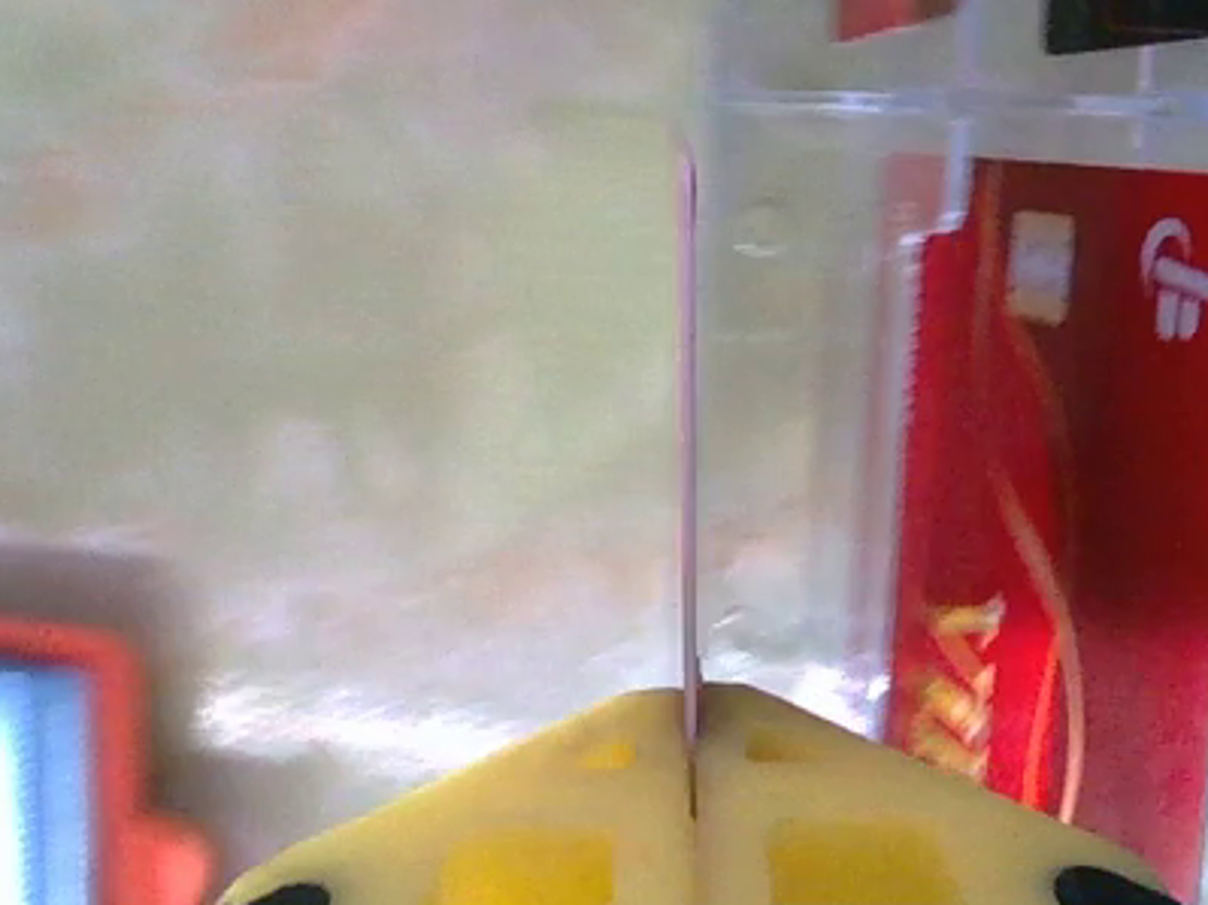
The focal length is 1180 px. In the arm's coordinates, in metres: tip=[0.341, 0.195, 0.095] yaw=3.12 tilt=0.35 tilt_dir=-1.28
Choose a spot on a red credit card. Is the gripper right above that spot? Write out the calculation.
Red credit card: pixel (1088, 316)
Where the gripper would land: (748, 474)
Error right in the picture ≈ 0.037 m
Error up in the picture ≈ 0.031 m
Picture right, in the arm's axes = (cos(yaw), sin(yaw)) = (cos(3.12), sin(3.12)) = (-1.000, 0.022)
Picture up, in the arm's axes = (-sin(yaw), cos(yaw)) = (-0.022, -1.000)
Move = error right × picture right + error up × picture up = 0.037 × (-1.000, 0.022) + 0.031 × (-0.022, -1.000) = (-0.038, -0.030) m
New position = tip + move = (0.341, 0.195) + (-0.038, -0.030) = (0.303, 0.165) m
Length of the move = √((-0.038)² + (-0.030)²) = 0.048 m
Lined up (within 0.02 m)? 0.048 ≥ 0.02, so no
